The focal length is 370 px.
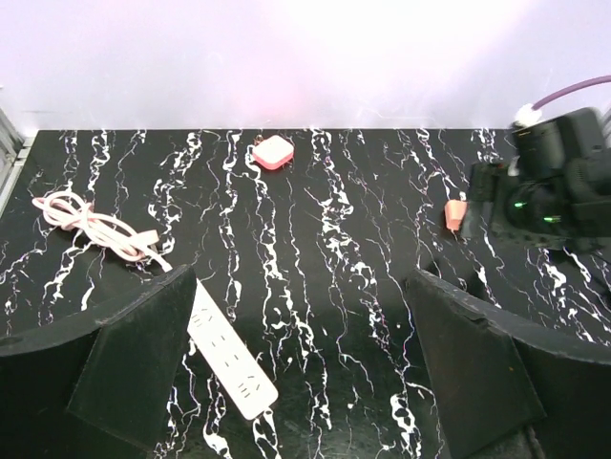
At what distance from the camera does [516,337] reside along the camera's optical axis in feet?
0.270

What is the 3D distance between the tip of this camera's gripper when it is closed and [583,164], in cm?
31.9

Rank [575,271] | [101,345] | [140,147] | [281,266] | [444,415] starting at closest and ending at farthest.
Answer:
[101,345] < [444,415] < [281,266] < [575,271] < [140,147]

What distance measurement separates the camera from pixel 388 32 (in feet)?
1.946

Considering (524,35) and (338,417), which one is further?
(524,35)

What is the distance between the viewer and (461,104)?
733 mm

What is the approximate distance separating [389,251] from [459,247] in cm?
11.8

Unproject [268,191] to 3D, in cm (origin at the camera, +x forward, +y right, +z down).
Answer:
(62.7, -6.4, -6.9)

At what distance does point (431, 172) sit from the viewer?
2.272 feet

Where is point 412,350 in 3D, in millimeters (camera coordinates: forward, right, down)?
(489, 140, 155)

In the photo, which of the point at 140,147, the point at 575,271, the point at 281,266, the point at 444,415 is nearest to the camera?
the point at 444,415

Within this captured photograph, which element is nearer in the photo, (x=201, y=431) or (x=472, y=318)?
(x=472, y=318)

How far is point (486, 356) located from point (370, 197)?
56.5 centimetres

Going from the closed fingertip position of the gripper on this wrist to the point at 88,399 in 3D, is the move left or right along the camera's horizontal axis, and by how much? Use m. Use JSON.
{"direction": "left", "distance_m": 0.044}

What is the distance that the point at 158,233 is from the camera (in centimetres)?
55.7

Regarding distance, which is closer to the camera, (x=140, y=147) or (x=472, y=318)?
(x=472, y=318)

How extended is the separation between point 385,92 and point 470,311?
65.8 cm

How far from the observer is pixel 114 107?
0.642 meters

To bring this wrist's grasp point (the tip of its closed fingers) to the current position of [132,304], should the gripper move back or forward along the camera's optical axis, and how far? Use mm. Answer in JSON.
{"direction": "back", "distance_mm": 48}

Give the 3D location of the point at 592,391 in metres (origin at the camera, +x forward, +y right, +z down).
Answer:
(0.055, 0.043, 0.024)

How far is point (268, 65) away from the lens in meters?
0.615

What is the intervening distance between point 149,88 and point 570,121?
0.597 meters

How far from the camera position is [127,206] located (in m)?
0.581

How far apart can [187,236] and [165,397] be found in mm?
461

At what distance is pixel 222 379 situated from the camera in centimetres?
41.3

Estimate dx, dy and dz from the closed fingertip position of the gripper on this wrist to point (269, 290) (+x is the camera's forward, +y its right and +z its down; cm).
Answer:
(37.1, -5.0, 6.0)

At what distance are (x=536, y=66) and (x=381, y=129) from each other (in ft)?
0.981
